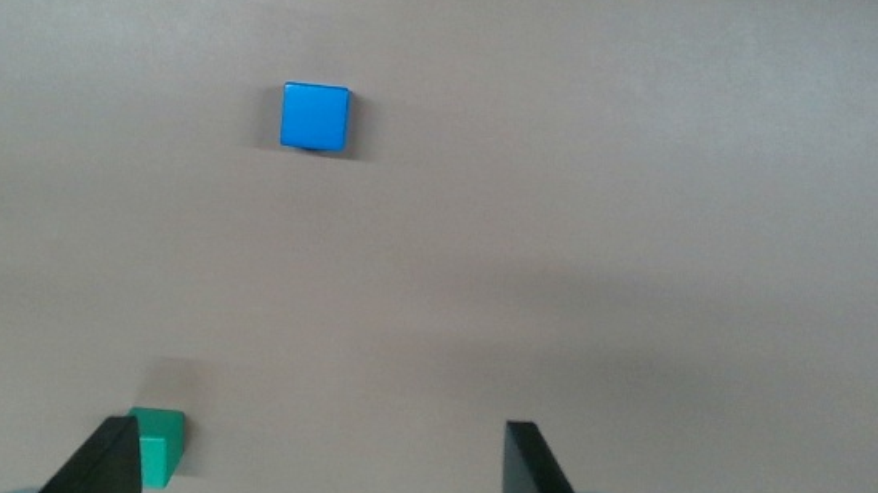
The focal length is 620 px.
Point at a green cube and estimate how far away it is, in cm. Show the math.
Position in the image: (156, 447)
Endpoints: (157, 410), (157, 488)
Span in the image = 488 - 410 = 78 px
Actual span ≈ 6.7 cm
Depth = focal length · actual span / span in the image = 620 · 6.7 / 78 = 53.3 cm
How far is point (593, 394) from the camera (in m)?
0.577
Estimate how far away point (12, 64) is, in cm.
52.5
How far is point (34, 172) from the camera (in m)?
0.541
